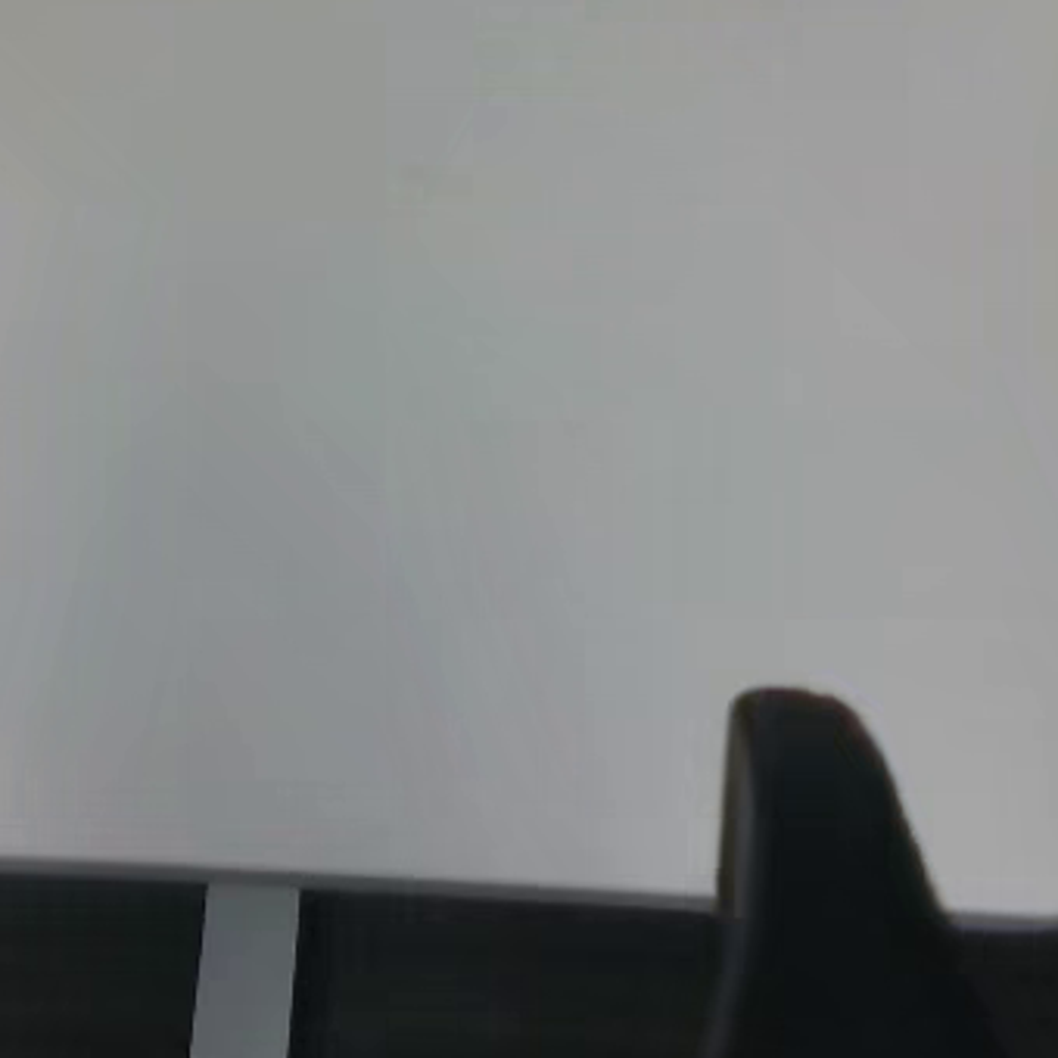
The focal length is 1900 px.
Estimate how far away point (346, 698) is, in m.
0.51
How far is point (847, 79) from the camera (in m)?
0.60
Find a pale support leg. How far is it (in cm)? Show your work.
Pixel: (238, 1031)
Edge pixels: (196, 998), (289, 1005)
Apparent size = √((289 − 196)² + (1005 − 998)²) = 93 px
True size ≈ 6.5 cm
Distance = focal length × true size ÷ apparent size = 1900 × 6.5 ÷ 93 = 132.8 cm
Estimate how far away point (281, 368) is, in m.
0.56
